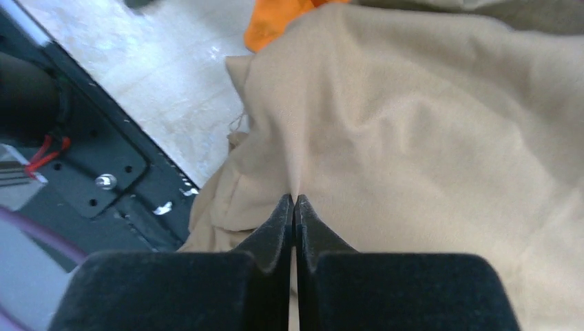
the surface at 394,233 depth (from camera) = 16.6 centimetres
estimated depth of the surface at 255,43 = 24.4 centimetres
estimated depth of the surface at 399,74 = 15.7 centimetres
depth reading for the surface at 210,286 = 3.2 centimetres
shallower of the surface at 358,89 and the surface at 56,123 = the surface at 358,89
depth reading for the surface at 404,32 = 15.0 centimetres
